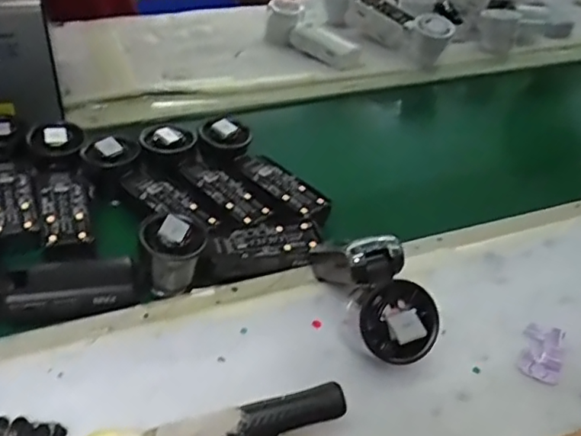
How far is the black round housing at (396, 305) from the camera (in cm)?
40.4
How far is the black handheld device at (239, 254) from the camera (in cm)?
50.8
